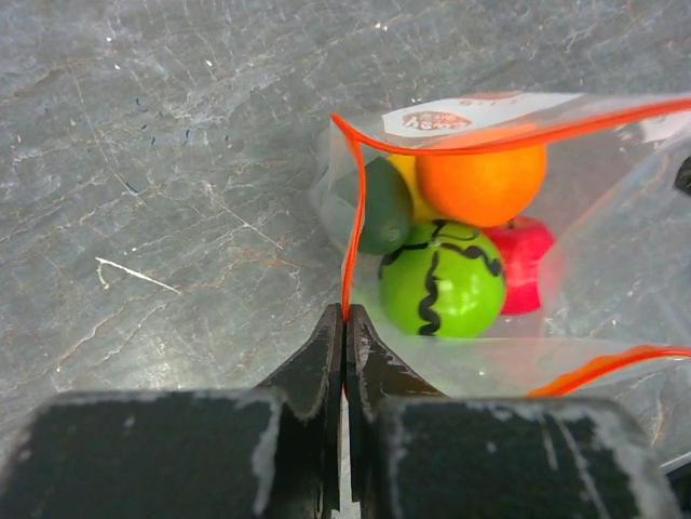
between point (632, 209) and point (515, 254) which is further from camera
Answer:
Point (632, 209)
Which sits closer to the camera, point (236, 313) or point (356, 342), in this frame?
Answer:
Point (356, 342)
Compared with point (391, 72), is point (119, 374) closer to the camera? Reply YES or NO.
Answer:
YES
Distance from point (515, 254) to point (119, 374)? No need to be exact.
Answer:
12 inches
